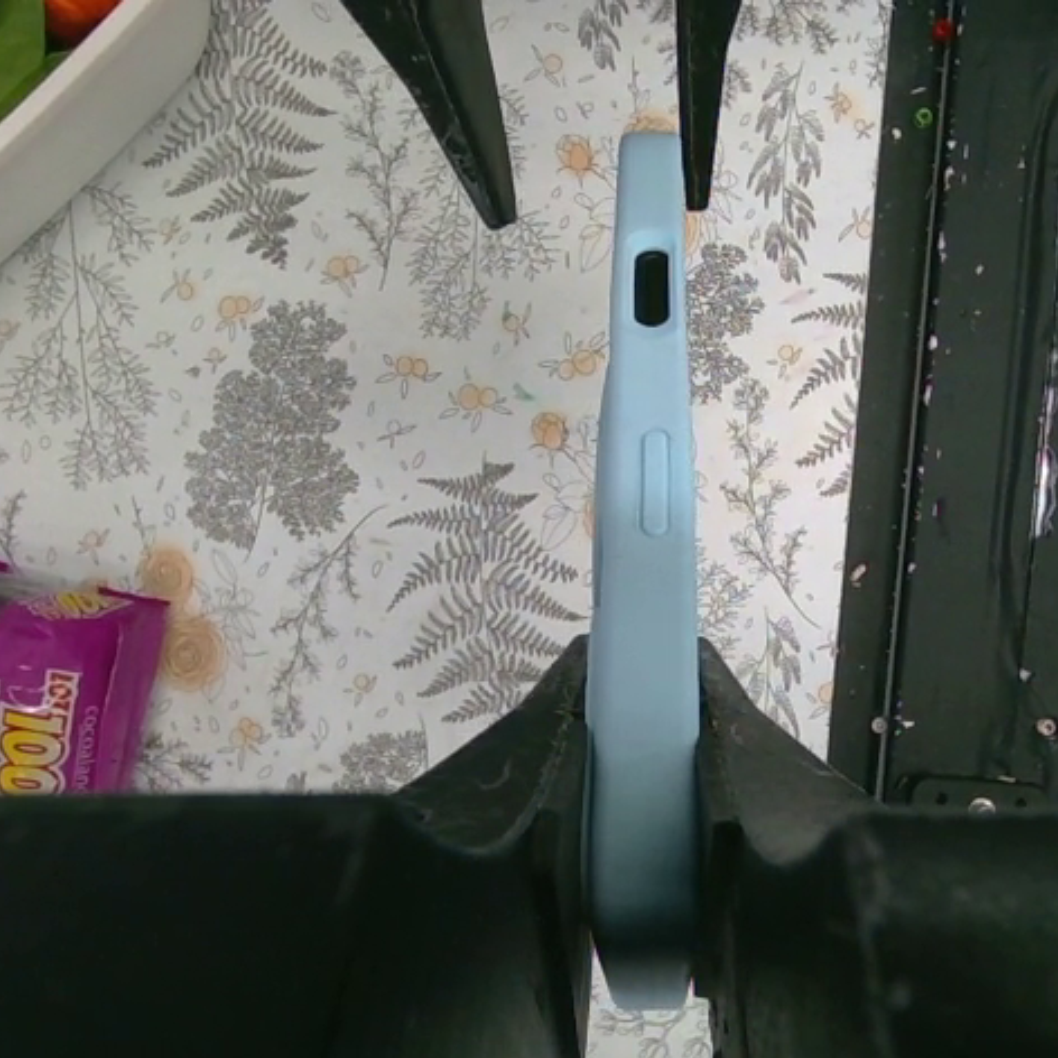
### What would you say the width of the pale blue phone case located at (x=642, y=689) is? Use a full sentence.
The pale blue phone case located at (x=642, y=689) has a width of 1.3 cm.

### Camera distance of the pale blue phone case located at (x=642, y=689)? Use a full sentence.
In camera coordinates, the pale blue phone case located at (x=642, y=689) has a depth of 10.1 cm.

